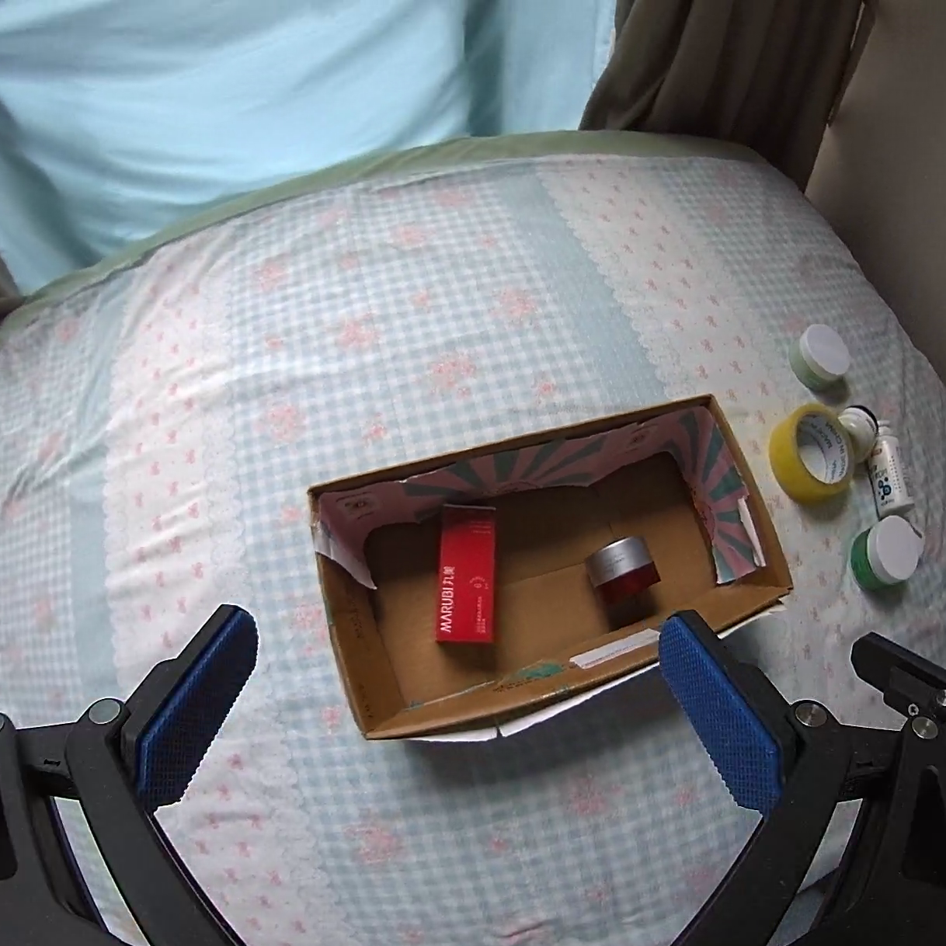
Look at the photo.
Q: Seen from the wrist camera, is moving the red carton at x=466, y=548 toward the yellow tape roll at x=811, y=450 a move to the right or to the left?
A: Right.
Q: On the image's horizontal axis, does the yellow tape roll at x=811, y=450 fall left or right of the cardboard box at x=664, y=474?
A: Right.
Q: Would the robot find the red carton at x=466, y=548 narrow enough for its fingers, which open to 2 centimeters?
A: No.
